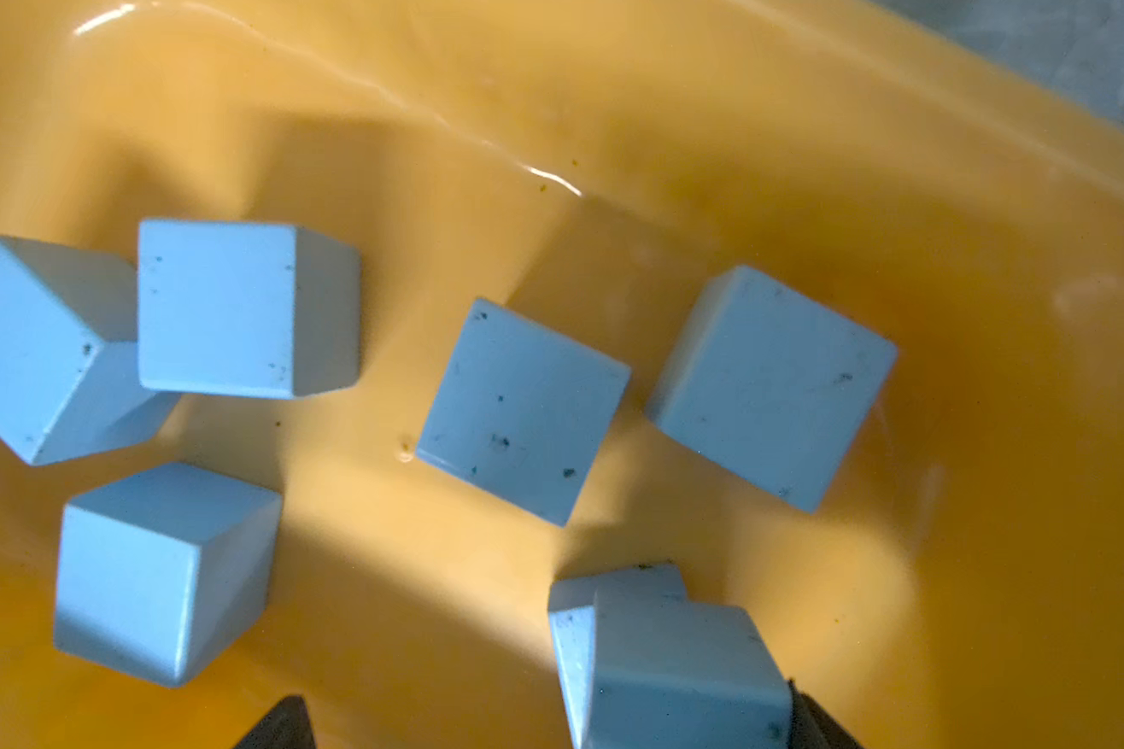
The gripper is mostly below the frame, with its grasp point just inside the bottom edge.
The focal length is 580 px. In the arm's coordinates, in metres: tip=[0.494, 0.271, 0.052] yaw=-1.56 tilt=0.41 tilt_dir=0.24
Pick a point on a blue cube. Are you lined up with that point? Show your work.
Blue cube: pixel (681, 738)
Spot straight below the gripper: (544, 656)
Offset right in the picture ≈ 0.022 m
Offset up in the picture ≈ 0.006 m, after correcting for the viewing angle (in raw pixels, the point is below the landing spot)
Picture right, in the arm's axes = (cos(yaw), sin(yaw)) = (cos(-1.56), sin(-1.56)) = (0.011, -1.000)
Picture up, in the arm's axes = (-sin(yaw), cos(yaw)) = (1.000, 0.011)
Move = offset right × picture right + offset up × picture up = 0.022 × (0.011, -1.000) + 0.006 × (1.000, 0.011) = (0.006, -0.022) m
New position = tip + move = (0.494, 0.271) + (0.006, -0.022) = (0.500, 0.249) m
Length of the move = √(0.006² + (-0.022)²) = 0.023 m
Lined up (within 0.02 m)? 0.023 ≥ 0.02, so no
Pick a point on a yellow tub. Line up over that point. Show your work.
Yellow tub: pixel (1027, 160)
Spot straight below the gripper: (544, 656)
Offset right in the picture ≈ 0.058 m
Offset up in the picture ≈ 0.079 m
Picture right, in the arm's axes = (cos(yaw), sin(yaw)) = (cos(-1.56), sin(-1.56)) = (0.011, -1.000)
Picture up, in the arm's axes = (-sin(yaw), cos(yaw)) = (1.000, 0.011)
Move = offset right × picture right + offset up × picture up = 0.058 × (0.011, -1.000) + 0.079 × (1.000, 0.011) = (0.080, -0.057) m
New position = tip + move = (0.494, 0.271) + (0.080, -0.057) = (0.574, 0.214) m
Length of the move = √(0.080² + (-0.057)²) = 0.098 m
Already lined up (within 0.02 m)? 0.098 ≥ 0.02, so no
